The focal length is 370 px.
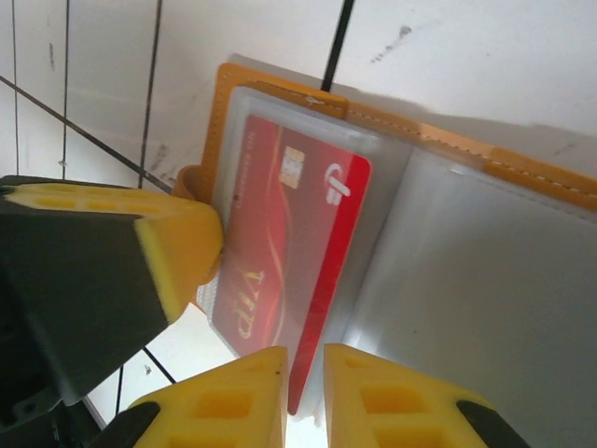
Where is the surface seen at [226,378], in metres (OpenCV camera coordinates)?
(-0.014, 0.030, 0.072)

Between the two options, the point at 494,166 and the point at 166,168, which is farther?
the point at 166,168

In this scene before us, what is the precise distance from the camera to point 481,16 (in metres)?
0.09

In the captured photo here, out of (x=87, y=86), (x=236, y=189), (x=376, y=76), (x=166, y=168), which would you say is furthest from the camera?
(x=87, y=86)

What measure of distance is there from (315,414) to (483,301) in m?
0.07

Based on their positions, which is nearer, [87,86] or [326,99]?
[326,99]

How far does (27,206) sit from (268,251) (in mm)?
68

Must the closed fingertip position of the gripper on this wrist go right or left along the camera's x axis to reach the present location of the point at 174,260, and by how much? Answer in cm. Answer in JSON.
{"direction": "left", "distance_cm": 4.0}

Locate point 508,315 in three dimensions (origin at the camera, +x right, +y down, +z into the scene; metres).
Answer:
(0.048, 0.020, 0.083)

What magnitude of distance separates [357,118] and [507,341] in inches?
2.74

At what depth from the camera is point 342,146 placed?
0.319ft

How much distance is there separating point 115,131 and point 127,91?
0.03m

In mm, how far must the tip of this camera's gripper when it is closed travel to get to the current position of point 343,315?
21

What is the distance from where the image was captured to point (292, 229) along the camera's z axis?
112 mm

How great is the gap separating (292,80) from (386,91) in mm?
35

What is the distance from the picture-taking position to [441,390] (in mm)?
66

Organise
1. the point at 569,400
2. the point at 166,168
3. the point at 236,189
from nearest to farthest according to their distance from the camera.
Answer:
the point at 569,400 < the point at 236,189 < the point at 166,168

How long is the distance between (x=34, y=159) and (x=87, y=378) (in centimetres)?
25.5

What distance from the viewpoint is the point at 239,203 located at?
12.9cm

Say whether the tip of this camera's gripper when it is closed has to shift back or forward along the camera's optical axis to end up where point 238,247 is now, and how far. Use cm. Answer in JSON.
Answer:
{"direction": "forward", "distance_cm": 3.9}

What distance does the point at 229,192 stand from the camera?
0.13 m

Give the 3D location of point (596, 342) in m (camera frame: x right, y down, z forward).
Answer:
(0.061, 0.023, 0.074)

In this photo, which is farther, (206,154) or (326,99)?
(206,154)

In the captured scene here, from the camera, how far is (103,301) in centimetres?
10.2

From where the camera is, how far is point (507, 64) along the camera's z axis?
0.08 meters

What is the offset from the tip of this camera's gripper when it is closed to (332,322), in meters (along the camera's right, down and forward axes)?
(0.008, -0.006, 0.016)

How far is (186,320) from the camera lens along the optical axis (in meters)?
0.18
